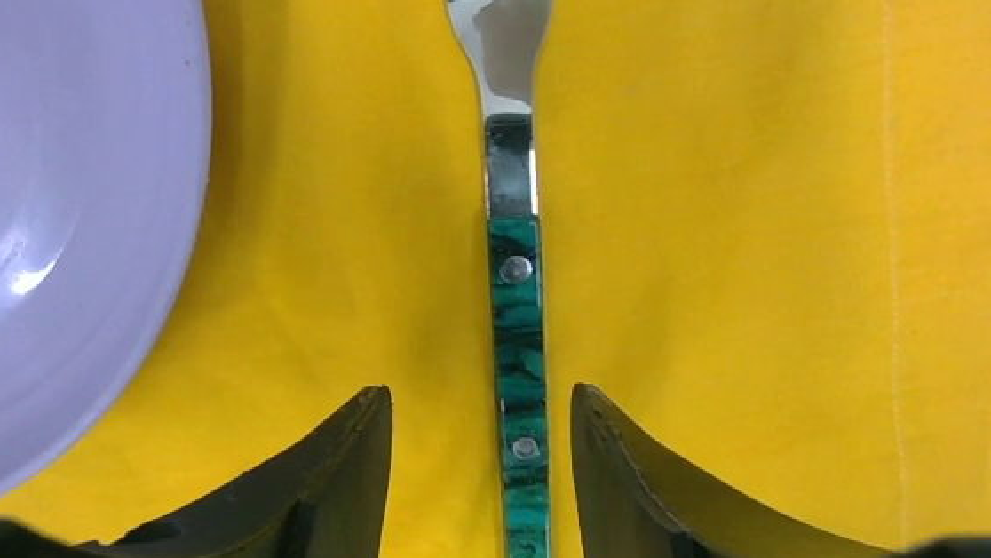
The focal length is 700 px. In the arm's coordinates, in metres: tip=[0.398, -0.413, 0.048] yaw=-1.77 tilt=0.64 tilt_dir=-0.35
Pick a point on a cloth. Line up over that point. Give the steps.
Cloth: at (787, 82)
Going straight down, the gripper lands at: (470, 370)
Offset right in the picture ≈ 0.072 m
Offset up in the picture ≈ 0.067 m
Picture right, in the arm's axes = (cos(yaw), sin(yaw)) = (cos(-1.77), sin(-1.77)) = (-0.198, -0.980)
Picture up, in the arm's axes = (-sin(yaw), cos(yaw)) = (0.980, -0.198)
Move = offset right × picture right + offset up × picture up = 0.072 × (-0.198, -0.980) + 0.067 × (0.980, -0.198) = (0.051, -0.084) m
Target = tip + move = (0.398, -0.413) + (0.051, -0.084) = (0.449, -0.497) m
Length of the move = √(0.051² + (-0.084)²) = 0.098 m
Lined up to begin with (within 0.02 m)? 0.098 ≥ 0.02, so no
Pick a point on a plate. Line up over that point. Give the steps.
Plate: at (52, 54)
Going straight down, the gripper lands at: (470, 370)
Offset right in the picture ≈ -0.086 m
Offset up in the picture ≈ 0.073 m
Picture right, in the arm's axes = (cos(yaw), sin(yaw)) = (cos(-1.77), sin(-1.77)) = (-0.198, -0.980)
Picture up, in the arm's axes = (-sin(yaw), cos(yaw)) = (0.980, -0.198)
Move = offset right × picture right + offset up × picture up = -0.086 × (-0.198, -0.980) + 0.073 × (0.980, -0.198) = (0.089, 0.070) m
Target = tip + move = (0.398, -0.413) + (0.089, 0.070) = (0.487, -0.343) m
Length of the move = √(0.089² + 0.070²) = 0.113 m
Lined up to begin with (within 0.02 m)? 0.113 ≥ 0.02, so no
